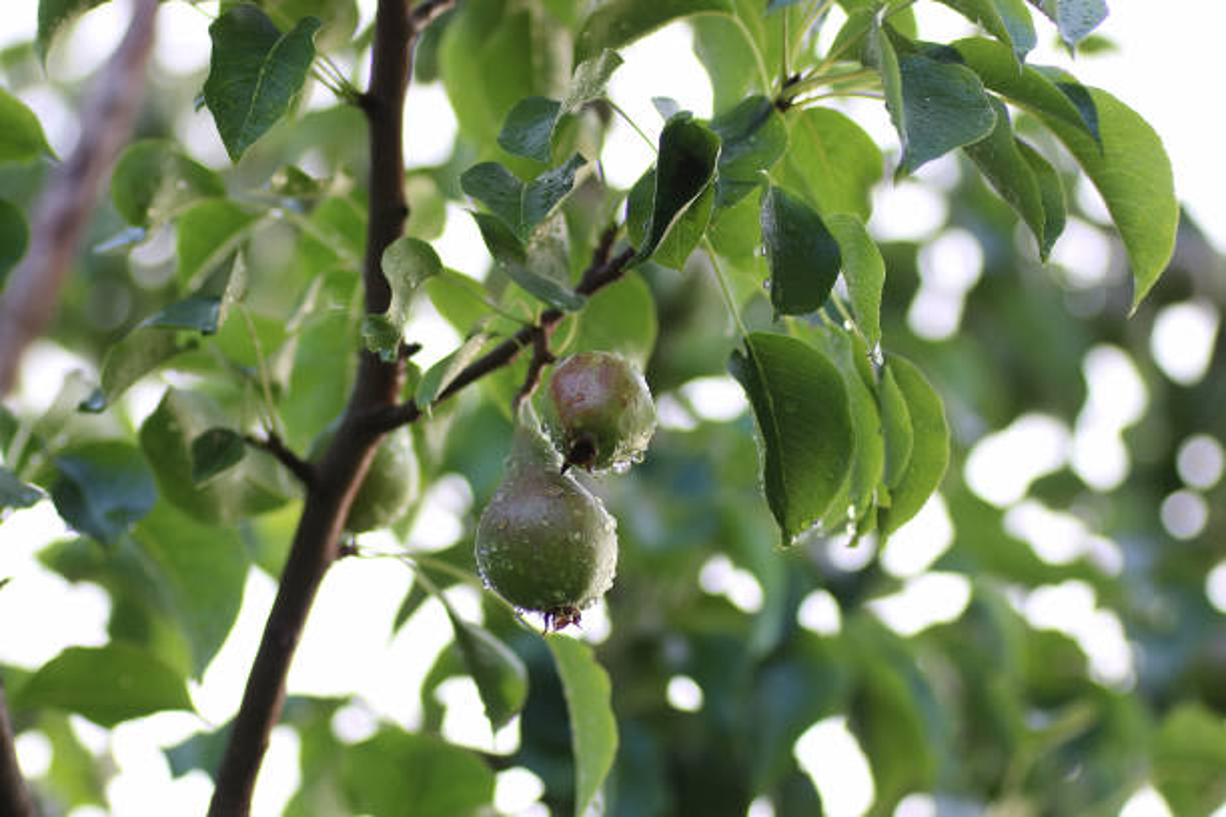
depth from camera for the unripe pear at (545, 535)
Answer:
roughly 51.9 cm
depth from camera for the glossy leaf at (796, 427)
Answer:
roughly 52.2 cm
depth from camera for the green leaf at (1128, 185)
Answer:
roughly 54.9 cm
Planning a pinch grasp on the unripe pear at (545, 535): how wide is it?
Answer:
roughly 3.4 cm
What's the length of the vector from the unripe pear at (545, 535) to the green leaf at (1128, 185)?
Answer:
roughly 17.4 cm
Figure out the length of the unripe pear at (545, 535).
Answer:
roughly 4.9 cm
